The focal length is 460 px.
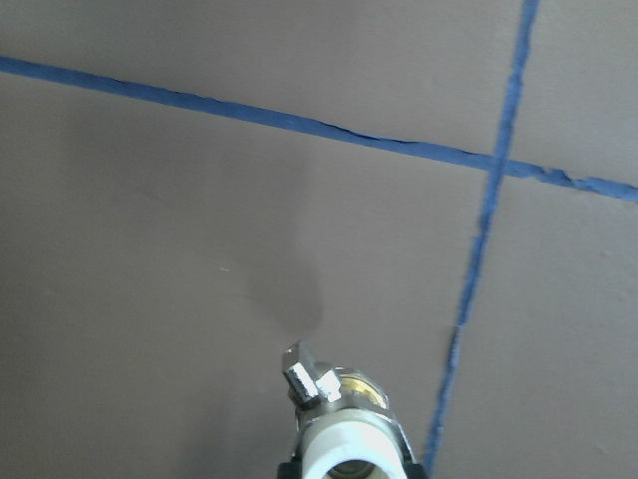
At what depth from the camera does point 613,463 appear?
0.981ft

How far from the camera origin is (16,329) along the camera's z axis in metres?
0.297

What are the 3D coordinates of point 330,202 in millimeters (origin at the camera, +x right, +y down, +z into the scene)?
(7, -26, 298)

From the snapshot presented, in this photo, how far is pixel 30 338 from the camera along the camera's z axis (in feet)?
0.975

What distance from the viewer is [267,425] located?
0.977 ft

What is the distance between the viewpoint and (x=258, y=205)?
29.8 centimetres

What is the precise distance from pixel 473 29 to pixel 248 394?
0.276 metres

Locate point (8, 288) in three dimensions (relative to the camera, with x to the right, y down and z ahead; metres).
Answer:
(-0.200, 0.030, 0.297)

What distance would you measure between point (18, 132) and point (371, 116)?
0.745 ft

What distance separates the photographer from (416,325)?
298 millimetres

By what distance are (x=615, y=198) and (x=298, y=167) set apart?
20.6 centimetres

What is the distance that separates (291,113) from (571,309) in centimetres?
22.1

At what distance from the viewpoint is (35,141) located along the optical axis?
0.297m

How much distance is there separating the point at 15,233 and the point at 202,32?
176 mm

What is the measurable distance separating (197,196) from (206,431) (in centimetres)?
15.1

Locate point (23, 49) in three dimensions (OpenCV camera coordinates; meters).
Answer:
(-0.191, -0.124, 0.297)

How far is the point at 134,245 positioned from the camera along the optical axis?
0.298 meters

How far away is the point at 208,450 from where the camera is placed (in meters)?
0.297
